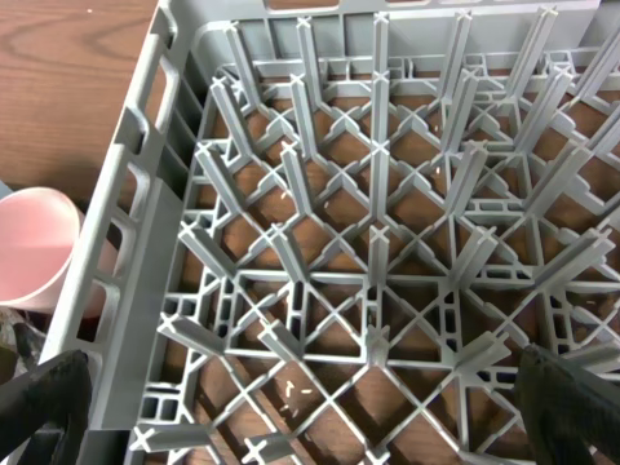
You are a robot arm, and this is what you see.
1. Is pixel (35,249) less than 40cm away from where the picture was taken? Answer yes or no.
yes
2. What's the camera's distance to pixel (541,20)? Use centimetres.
Estimated at 28.5cm.
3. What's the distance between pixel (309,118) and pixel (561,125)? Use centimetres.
Roughly 18.8cm.
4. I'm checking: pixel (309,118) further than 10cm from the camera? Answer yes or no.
yes
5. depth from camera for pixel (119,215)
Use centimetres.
25.5cm or so.
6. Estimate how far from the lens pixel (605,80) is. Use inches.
The depth is 12.9in.
